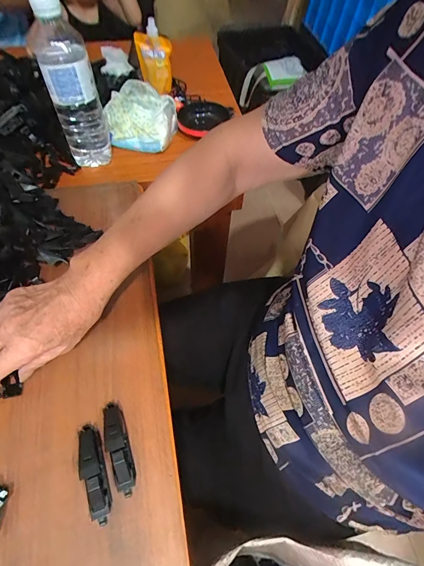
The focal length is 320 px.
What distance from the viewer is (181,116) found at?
59.8cm

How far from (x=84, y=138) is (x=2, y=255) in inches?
9.07

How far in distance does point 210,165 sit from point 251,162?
0.043 m

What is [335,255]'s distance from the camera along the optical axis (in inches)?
11.22

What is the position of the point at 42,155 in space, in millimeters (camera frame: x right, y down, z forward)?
(-280, -210, 528)

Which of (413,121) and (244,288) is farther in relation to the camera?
(244,288)

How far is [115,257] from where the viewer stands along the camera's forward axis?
12.80 inches

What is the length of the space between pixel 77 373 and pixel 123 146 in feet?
1.299

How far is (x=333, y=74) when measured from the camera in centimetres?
25.5

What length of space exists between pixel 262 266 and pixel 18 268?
0.744 m

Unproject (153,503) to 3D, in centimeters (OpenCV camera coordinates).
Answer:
(-5.3, 20.0, 29.2)

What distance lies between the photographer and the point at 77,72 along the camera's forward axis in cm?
41.8

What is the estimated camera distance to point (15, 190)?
0.447 m

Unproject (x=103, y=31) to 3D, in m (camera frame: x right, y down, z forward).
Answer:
(-0.347, -0.804, 1.027)

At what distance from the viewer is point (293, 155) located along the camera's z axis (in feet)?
0.997

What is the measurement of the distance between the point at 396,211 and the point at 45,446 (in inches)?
14.60

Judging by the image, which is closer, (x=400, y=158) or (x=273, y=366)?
(x=400, y=158)

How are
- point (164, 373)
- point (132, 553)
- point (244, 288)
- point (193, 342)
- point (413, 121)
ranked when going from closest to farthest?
point (413, 121) → point (132, 553) → point (164, 373) → point (193, 342) → point (244, 288)

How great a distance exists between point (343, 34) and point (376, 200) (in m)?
1.617

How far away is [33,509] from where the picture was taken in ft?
0.929

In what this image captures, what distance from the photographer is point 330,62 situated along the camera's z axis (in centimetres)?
26.0

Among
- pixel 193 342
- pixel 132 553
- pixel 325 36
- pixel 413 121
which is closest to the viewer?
pixel 413 121

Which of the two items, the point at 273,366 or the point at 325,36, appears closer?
the point at 273,366
